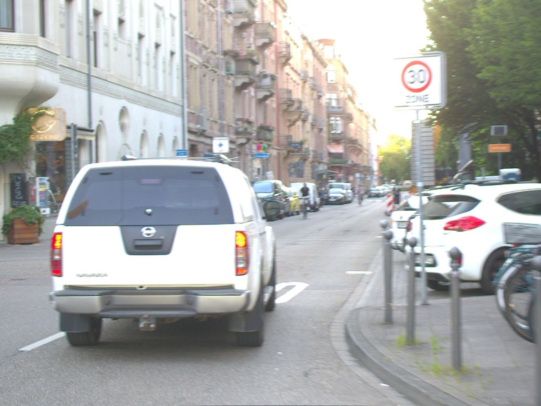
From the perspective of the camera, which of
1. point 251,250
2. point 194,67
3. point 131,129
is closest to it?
point 251,250

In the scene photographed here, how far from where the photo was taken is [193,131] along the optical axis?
172ft

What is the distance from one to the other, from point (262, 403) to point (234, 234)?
1.94 m

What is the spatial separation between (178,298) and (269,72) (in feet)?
222

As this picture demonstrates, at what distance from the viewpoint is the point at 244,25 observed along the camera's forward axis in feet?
222

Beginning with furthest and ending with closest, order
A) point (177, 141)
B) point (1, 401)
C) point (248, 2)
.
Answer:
point (248, 2) → point (177, 141) → point (1, 401)

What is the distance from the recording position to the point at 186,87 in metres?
51.7

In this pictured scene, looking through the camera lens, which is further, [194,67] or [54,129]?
[194,67]

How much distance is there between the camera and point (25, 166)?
102ft

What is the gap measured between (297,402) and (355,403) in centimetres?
41

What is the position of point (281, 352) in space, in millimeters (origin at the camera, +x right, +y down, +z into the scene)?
(98, 1386, 10859)

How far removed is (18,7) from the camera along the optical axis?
3021 cm

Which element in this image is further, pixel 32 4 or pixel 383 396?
pixel 32 4

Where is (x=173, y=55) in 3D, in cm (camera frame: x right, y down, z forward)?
(-410, -616, 4891)

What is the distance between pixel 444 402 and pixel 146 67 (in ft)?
124

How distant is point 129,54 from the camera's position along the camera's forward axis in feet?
137

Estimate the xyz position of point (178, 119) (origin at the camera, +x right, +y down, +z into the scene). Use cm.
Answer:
(-394, -353, 4964)

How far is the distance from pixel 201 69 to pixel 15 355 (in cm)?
4476

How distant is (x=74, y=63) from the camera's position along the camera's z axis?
1380 inches

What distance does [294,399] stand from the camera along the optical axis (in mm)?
8377

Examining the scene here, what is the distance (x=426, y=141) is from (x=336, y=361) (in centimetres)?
6238

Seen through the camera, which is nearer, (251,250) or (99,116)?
(251,250)

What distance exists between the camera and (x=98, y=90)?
3753 cm
